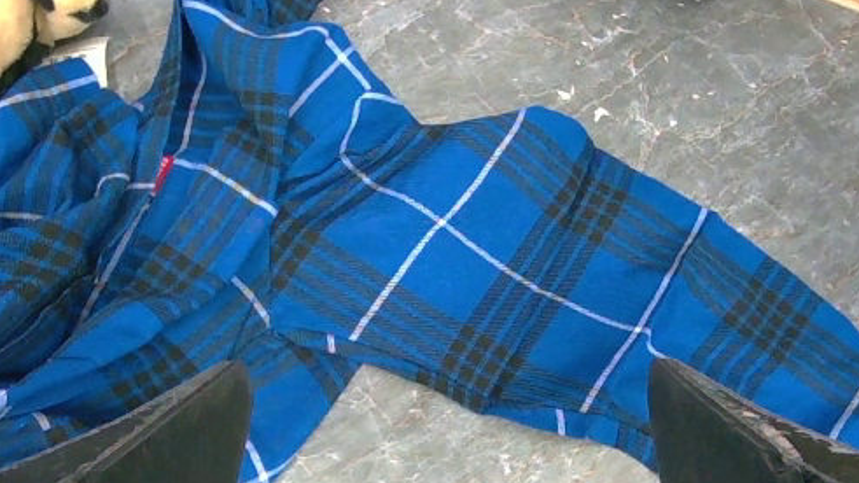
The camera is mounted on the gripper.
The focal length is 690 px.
Range to the blue plaid shirt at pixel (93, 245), in cm? Just the number. 31.6
Tell me the sideways distance I'd have to cover to line up with the blue plaid shirt. Answer in cm. Just the number. Use signs: + is right. -16.6
